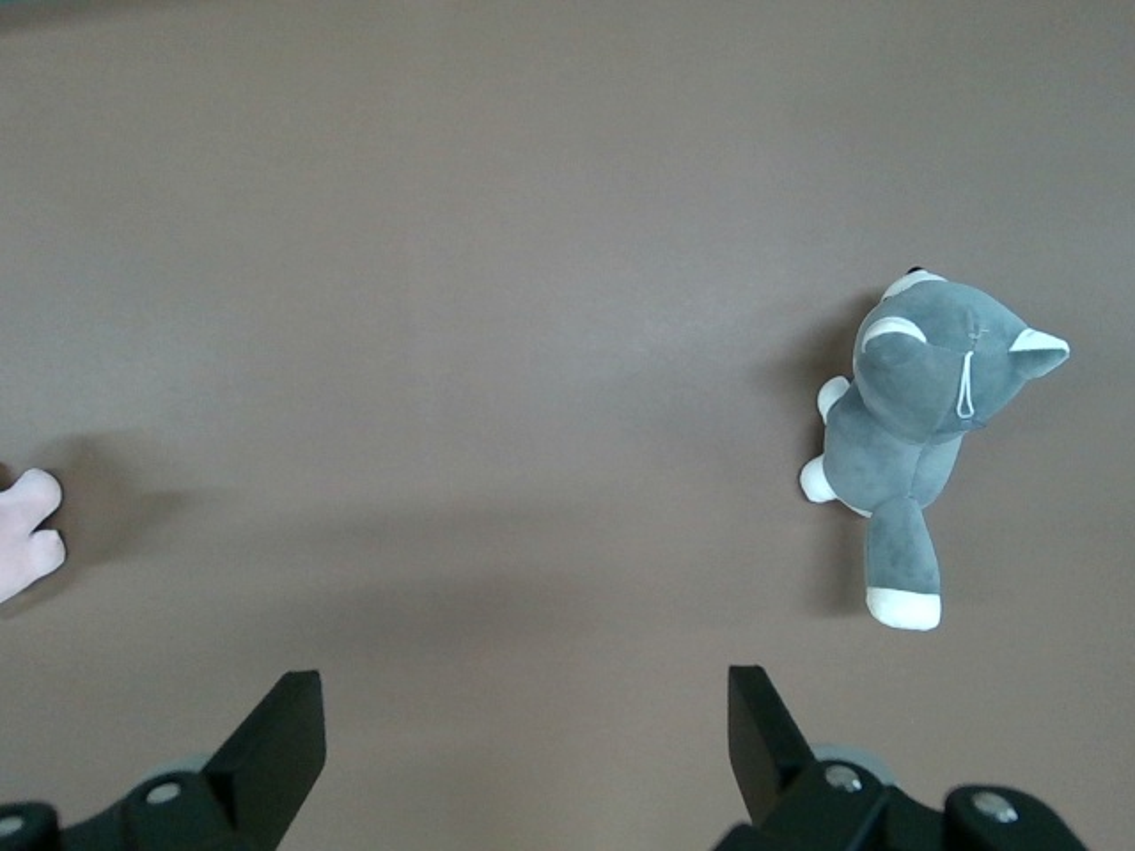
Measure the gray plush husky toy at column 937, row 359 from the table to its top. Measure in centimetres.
I'd say 15.1 centimeters.
